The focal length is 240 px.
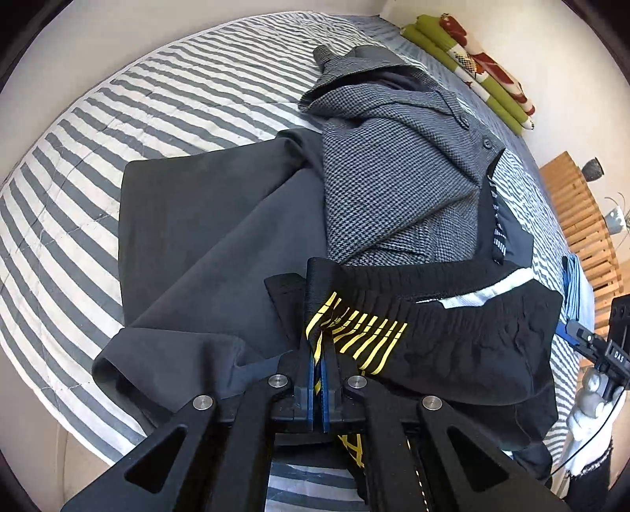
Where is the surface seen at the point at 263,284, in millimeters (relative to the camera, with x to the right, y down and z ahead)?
(-28, 7, 126)

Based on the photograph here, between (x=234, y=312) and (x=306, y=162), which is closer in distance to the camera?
(x=234, y=312)

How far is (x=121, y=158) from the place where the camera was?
12.2 centimetres

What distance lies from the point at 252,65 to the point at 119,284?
0.885ft

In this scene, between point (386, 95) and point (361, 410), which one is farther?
point (386, 95)

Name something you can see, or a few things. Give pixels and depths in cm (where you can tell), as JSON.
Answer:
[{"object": "black pants", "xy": [464, 346]}, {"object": "houndstooth jacket", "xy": [393, 177], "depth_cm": 14.6}]

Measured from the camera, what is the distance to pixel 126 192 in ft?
0.375

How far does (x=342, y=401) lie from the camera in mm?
67

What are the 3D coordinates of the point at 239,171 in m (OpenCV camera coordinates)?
(-0.050, -0.064, 0.143)

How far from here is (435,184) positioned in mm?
151

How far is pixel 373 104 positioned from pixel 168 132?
16.3cm

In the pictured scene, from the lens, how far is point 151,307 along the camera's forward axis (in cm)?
10.2

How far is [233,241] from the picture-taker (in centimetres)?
12.4

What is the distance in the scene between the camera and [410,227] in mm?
148

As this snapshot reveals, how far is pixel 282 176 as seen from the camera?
15.0 centimetres

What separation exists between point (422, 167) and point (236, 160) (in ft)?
0.426

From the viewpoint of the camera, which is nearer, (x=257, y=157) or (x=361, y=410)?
(x=361, y=410)

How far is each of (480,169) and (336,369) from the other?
26.7cm
